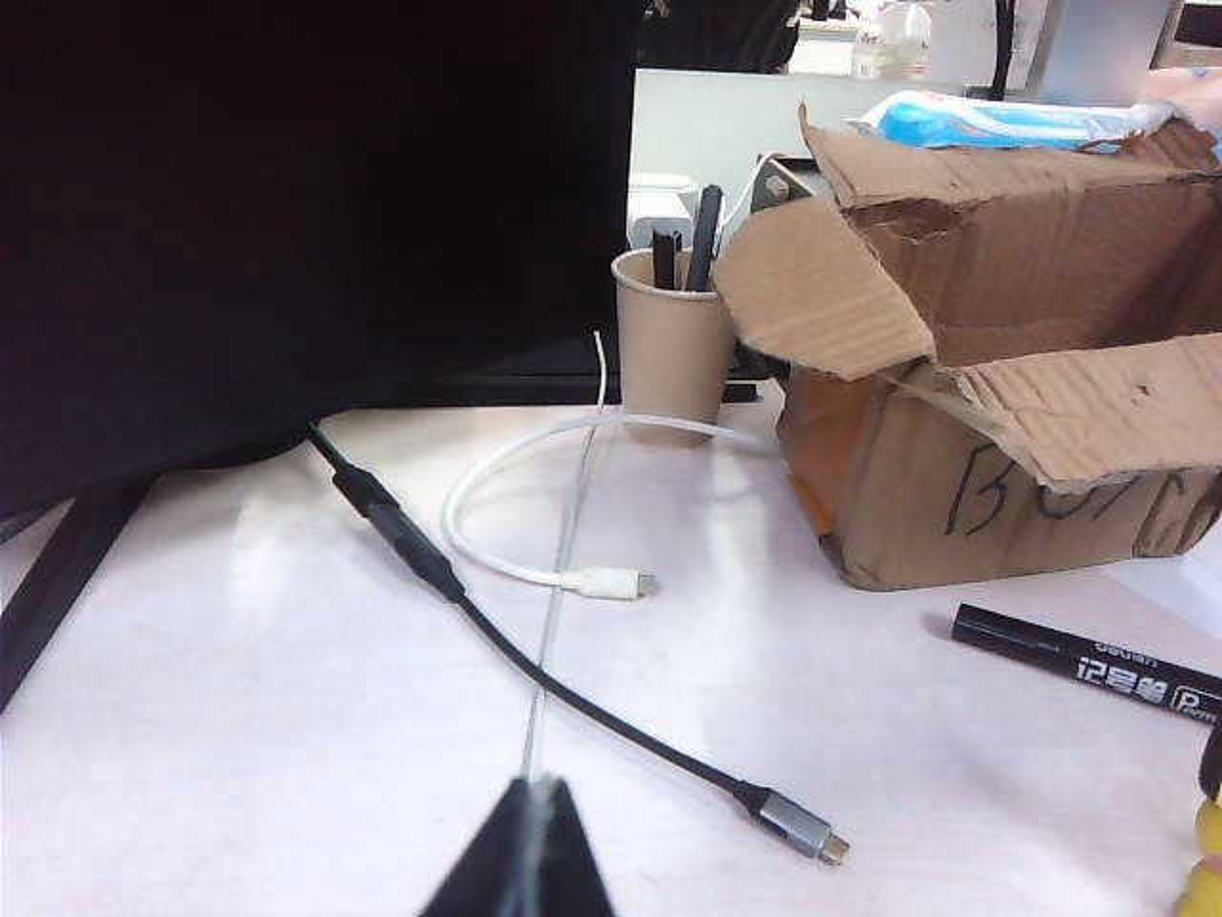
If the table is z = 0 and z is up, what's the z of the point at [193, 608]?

Approx. 0.0 cm.

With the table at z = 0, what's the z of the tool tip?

Approx. 15.1 cm.

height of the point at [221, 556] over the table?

Approx. 0.0 cm.

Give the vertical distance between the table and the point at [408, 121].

Approx. 17.2 cm.

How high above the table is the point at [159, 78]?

Approx. 19.0 cm.

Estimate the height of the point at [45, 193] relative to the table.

Approx. 16.0 cm.

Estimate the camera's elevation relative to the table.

Approx. 23.2 cm.

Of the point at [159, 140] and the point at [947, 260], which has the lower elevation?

The point at [947, 260].

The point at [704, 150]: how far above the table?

Approx. 11.4 cm.

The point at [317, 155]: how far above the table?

Approx. 16.3 cm.

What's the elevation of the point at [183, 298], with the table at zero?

Approx. 11.8 cm.

